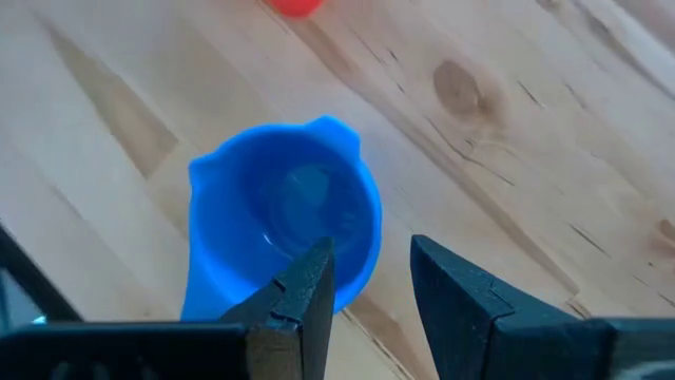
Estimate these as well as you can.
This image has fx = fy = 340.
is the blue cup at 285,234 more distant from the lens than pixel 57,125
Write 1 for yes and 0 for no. 0
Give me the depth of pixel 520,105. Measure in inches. Estimated at 5.8 inches.
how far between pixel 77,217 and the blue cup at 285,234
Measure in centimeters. I get 13.8 centimeters.
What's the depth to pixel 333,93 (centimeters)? 16.5 centimeters, roughly.
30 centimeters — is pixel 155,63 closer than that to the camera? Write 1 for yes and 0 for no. 1
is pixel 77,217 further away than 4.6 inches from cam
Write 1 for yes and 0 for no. 1
